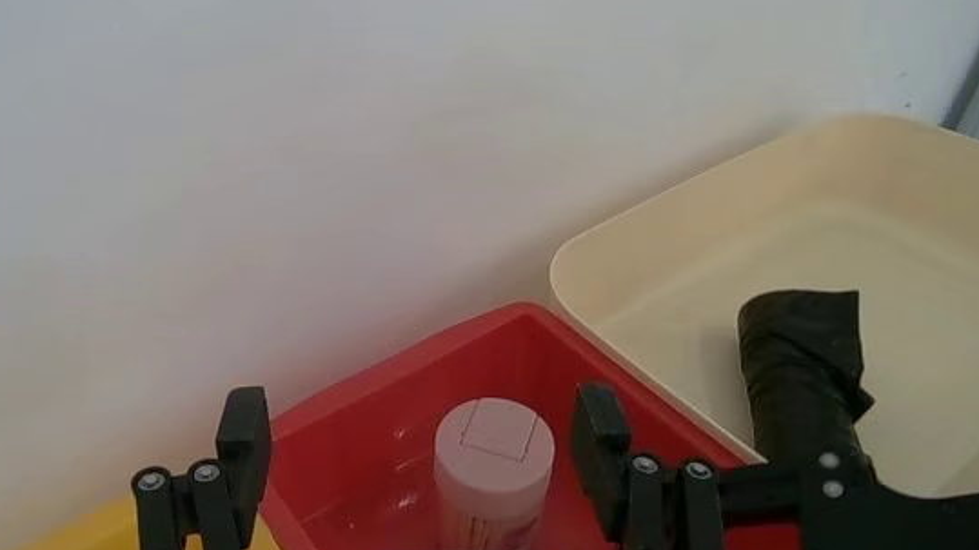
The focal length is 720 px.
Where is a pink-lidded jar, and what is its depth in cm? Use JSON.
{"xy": [493, 443], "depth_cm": 30.0}
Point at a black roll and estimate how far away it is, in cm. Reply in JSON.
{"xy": [803, 365], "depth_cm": 38.5}
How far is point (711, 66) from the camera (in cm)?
45.0
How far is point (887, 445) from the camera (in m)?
0.395
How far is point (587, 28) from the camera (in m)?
0.372
